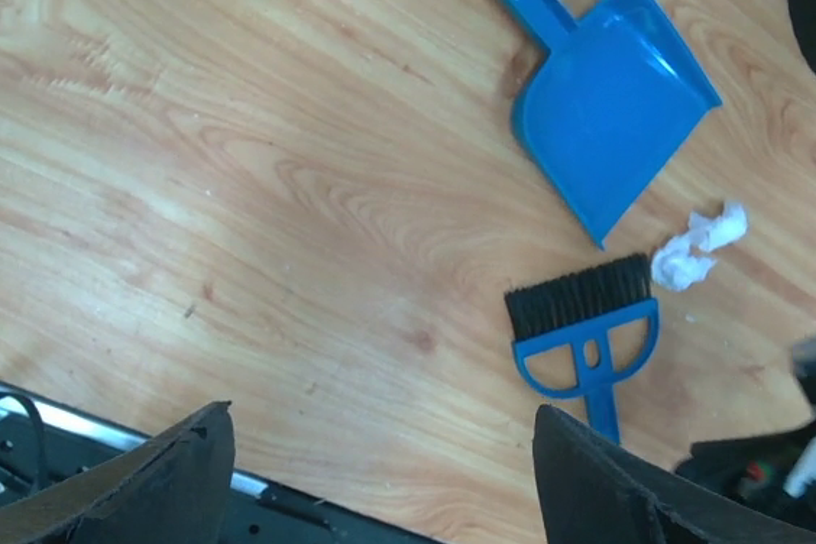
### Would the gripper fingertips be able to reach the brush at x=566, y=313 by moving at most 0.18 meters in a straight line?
no

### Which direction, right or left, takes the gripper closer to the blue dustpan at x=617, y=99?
right

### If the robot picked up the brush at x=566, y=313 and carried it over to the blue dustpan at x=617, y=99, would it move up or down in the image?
up

